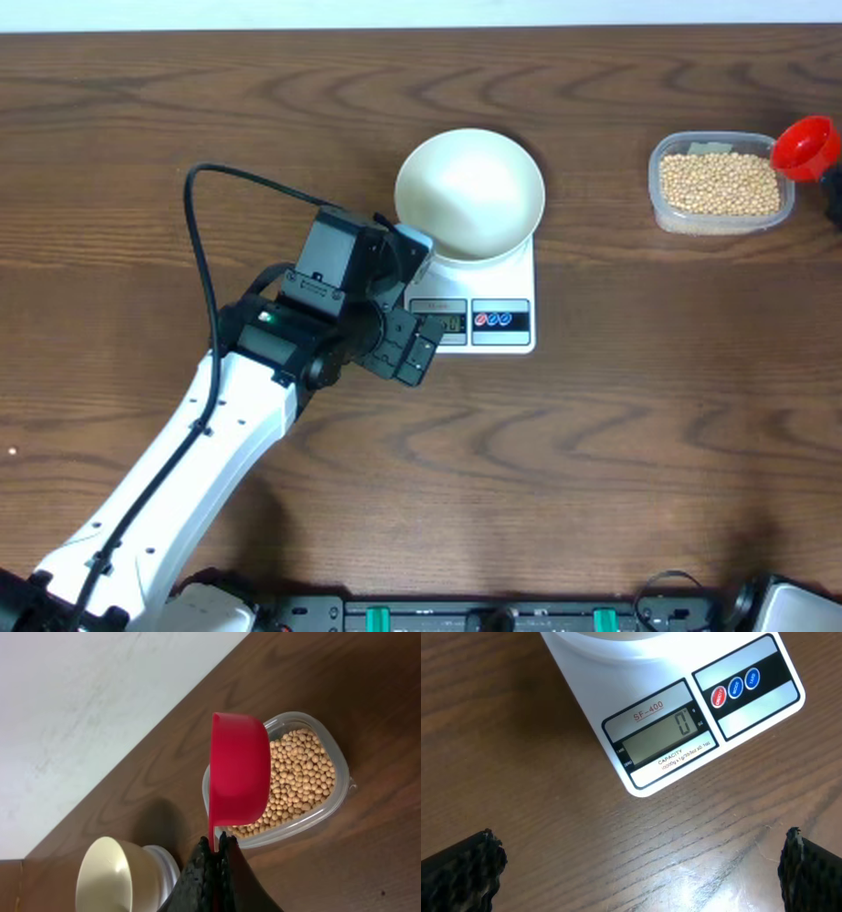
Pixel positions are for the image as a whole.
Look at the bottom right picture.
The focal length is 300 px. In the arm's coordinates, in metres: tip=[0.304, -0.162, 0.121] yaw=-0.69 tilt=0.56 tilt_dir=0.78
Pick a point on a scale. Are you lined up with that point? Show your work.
Scale: at (665, 721)
Where the gripper would land: (631, 809)
Error right in the picture: about 0.022 m
Error up in the picture: about 0.064 m
Picture right, in the arm's axes = (cos(yaw), sin(yaw)) = (cos(-0.69), sin(-0.69)) = (0.771, -0.637)
Picture up, in the arm's axes = (-sin(yaw), cos(yaw)) = (0.637, 0.771)
Move = error right * picture right + error up * picture up = 0.022 * (0.771, -0.637) + 0.064 * (0.637, 0.771) = (0.058, 0.035) m
New position = tip + move = (0.304, -0.162) + (0.058, 0.035) = (0.362, -0.127) m
Distance to move = sqrt(0.058^2 + 0.035^2) = 0.068 m
Lined up (within 0.02 m)? 0.068 >= 0.02, so no
